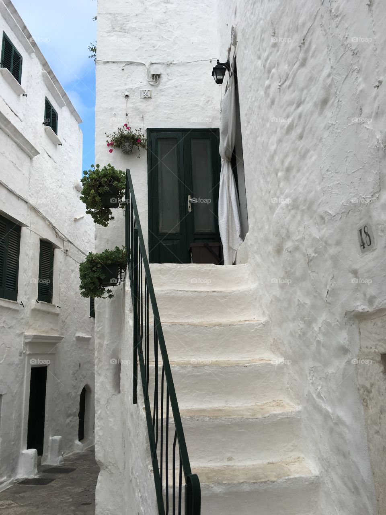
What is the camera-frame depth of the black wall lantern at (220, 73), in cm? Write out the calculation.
Edge pixels: (228, 61), (216, 84)
Actual span parallel to the image plane ≈ 32.0 cm
Apparent span = √((228 − 216)² + (84 − 61)²) = 26 px
Focal length ≈ 410 px
Depth = focal length × actual span / apparent span = 410 × 32.0 / 26 = 504.6 cm
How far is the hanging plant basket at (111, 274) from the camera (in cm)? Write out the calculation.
Edge pixels: (111, 264), (111, 286)
Actual span parallel to the image plane ≈ 23.0 cm
Apparent span = 286 − 264 = 22 px
Depth = focal length × actual span / apparent span = 410 × 23.0 / 22 = 428.6 cm
